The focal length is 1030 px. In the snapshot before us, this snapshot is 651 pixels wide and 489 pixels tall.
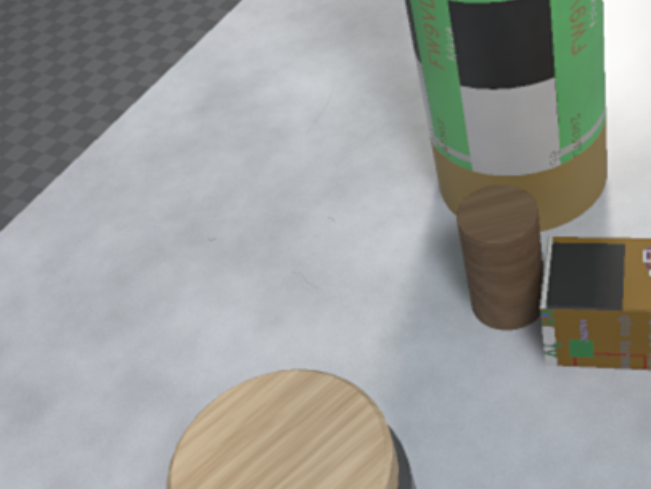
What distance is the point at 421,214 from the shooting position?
52.9 centimetres

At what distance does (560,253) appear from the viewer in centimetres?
43.6

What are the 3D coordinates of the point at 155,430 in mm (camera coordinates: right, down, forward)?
(-77, 84, 470)

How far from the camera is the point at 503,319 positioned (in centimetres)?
45.9

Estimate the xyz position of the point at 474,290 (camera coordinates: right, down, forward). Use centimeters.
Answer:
(6.7, 2.0, 45.6)

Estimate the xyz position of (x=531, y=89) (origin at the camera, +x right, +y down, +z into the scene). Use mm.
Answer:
(89, -67, 441)

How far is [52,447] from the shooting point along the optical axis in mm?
476

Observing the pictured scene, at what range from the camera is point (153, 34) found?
78.48 inches

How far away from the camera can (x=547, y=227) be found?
501mm

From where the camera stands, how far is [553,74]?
438mm

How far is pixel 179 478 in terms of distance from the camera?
0.304 metres

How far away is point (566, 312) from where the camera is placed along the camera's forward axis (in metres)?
0.418
